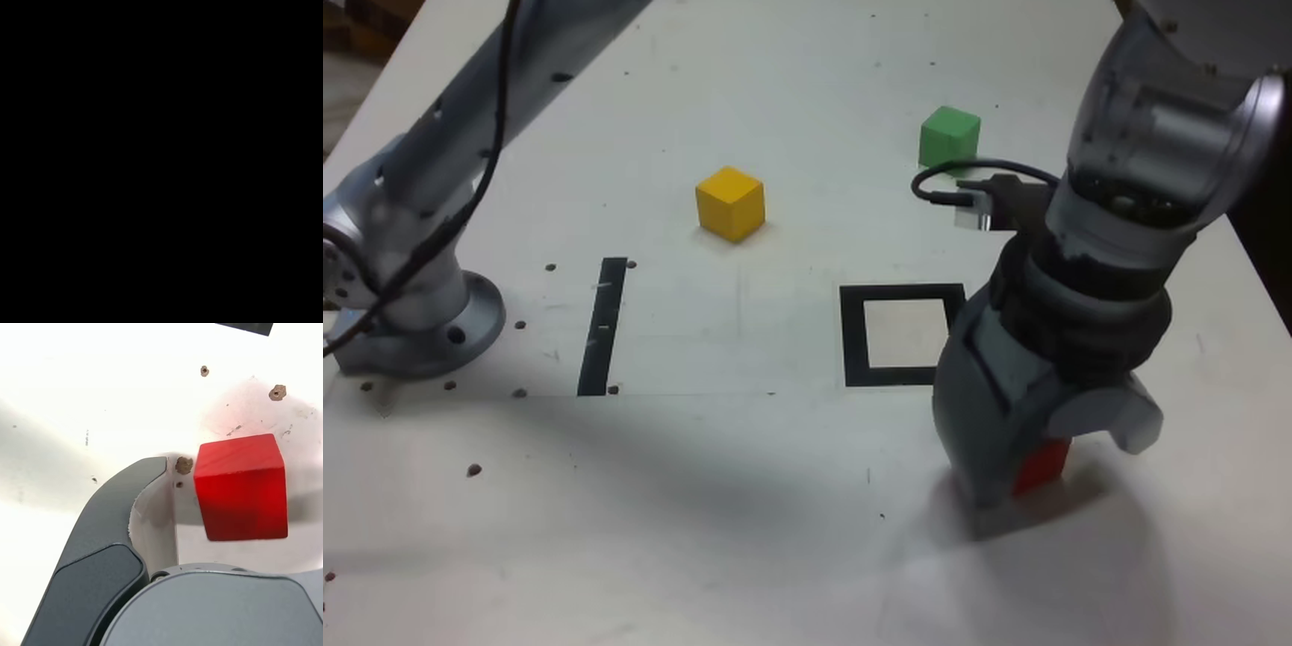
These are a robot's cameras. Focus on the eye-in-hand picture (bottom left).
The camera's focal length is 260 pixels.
How wide is the red cube at x=241, y=487 where the fingers would close on it? Use a full sentence. -> The span of the red cube at x=241, y=487 from edge to edge is 3.9 cm.
What is the depth value of the red cube at x=241, y=487? Use a full sentence. -> Seen from the camera, the red cube at x=241, y=487 lies at a depth of 11.4 cm.
